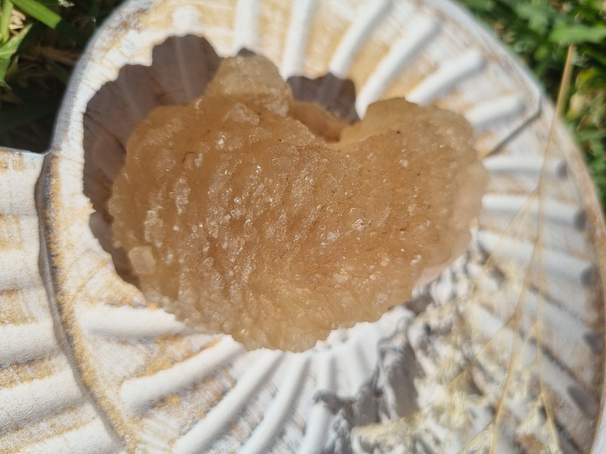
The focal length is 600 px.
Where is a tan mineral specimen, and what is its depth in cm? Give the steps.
Pixel: (291, 208)
Endpoints: (113, 214), (479, 199)
Apparent span = sqrt((479 - 113)^2 + (214 - 199)^2) = 366 px
Real span ≈ 6.5 cm
Depth = focal length * real span / apparent span = 600 * 6.5 / 366 = 10.7 cm
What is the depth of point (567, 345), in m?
0.123
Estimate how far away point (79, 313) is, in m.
0.108
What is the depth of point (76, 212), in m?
0.110
